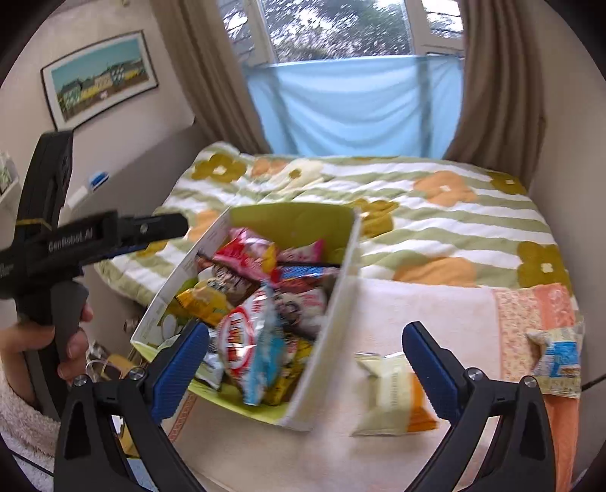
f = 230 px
> From the viewpoint of this shot, is the blue cloth at pixel <356, 102> under 0.57 m away?
no
> The pale towel at pixel <424, 310> and the blue cloth at pixel <356, 102>: distance? (in m)
1.313
> The pale towel at pixel <424, 310> or pixel <434, 276>: which one is farther away from the camera?
pixel <434, 276>
> Judging by depth only, is pixel <315, 452> nearer to the viewer than pixel <115, 360>?
yes
> Pixel <233, 179> from pixel <113, 206>, distance? (in m)
0.679
> Checking: how far is pixel <177, 430> from my camera right now? (in m)
0.254
> How far does pixel <380, 300> lie from the point of view of this shot? (in m)
0.362
